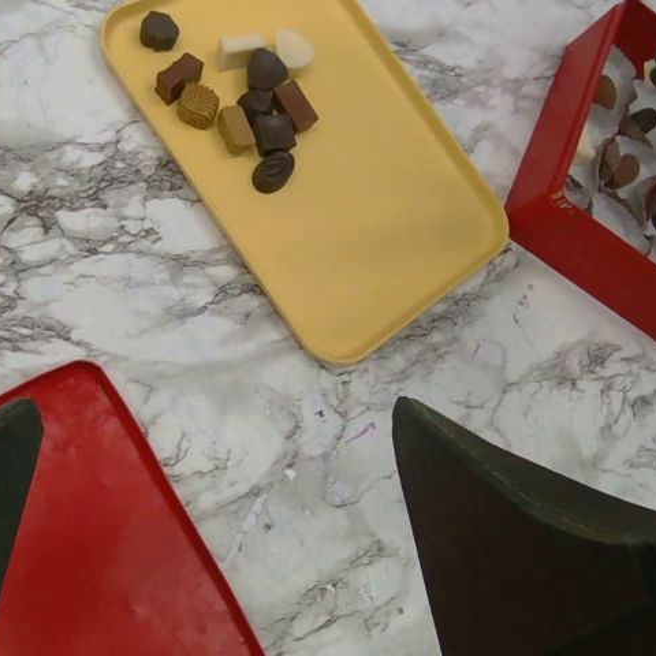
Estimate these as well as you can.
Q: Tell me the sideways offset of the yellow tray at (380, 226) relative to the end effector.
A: Right: 11.6 cm
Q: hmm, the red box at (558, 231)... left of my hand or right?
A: Right
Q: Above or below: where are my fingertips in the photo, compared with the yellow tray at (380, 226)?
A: Below
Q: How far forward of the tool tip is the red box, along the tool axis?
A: 27.9 cm
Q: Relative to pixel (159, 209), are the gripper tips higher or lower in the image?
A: Lower
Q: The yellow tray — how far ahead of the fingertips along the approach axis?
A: 27.7 cm
